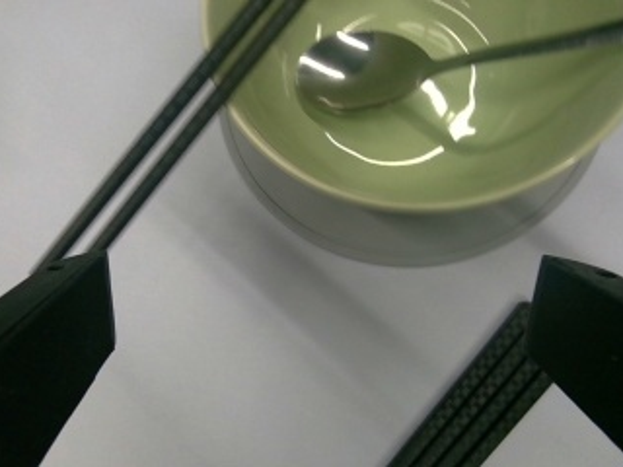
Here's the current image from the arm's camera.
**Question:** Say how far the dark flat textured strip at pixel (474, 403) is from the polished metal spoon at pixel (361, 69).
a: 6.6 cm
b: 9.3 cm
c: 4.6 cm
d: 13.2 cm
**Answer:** d: 13.2 cm

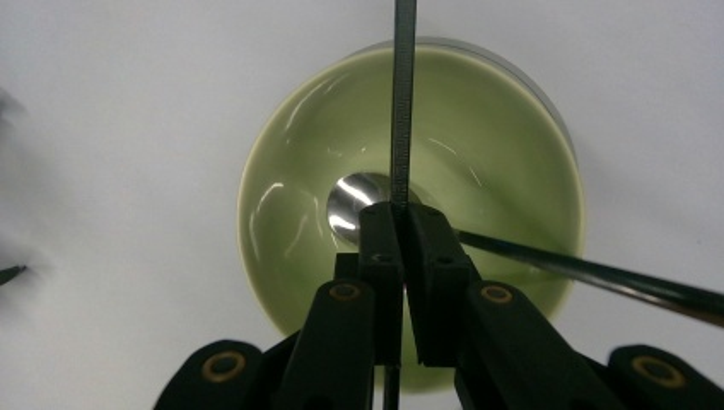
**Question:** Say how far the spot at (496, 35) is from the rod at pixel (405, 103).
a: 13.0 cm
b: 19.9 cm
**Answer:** a: 13.0 cm

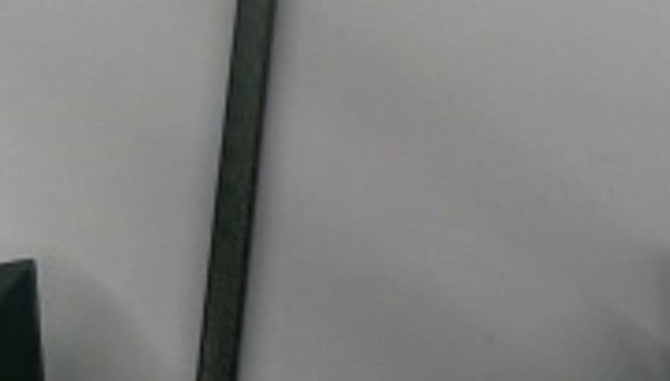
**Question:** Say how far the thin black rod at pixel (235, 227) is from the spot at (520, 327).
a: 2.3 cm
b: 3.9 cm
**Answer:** b: 3.9 cm

